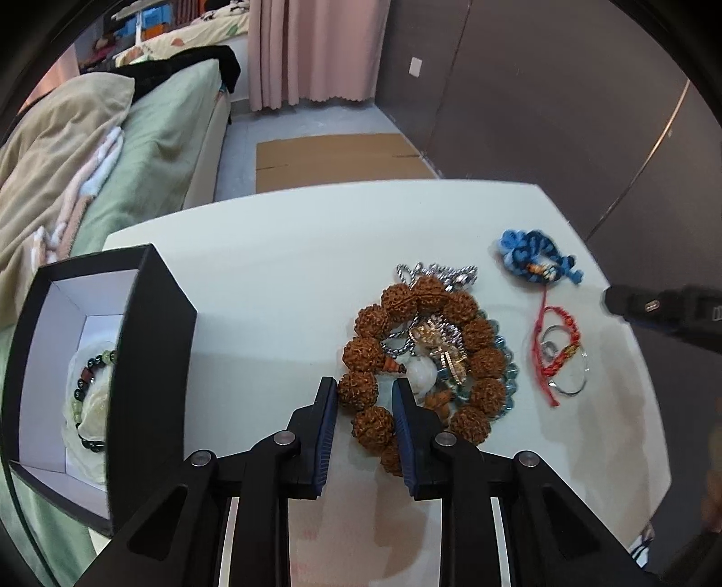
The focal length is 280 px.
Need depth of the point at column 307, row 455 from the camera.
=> 7.3cm
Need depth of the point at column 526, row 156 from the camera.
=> 56.4cm
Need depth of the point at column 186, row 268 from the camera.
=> 15.5cm
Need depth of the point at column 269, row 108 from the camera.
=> 120.7cm
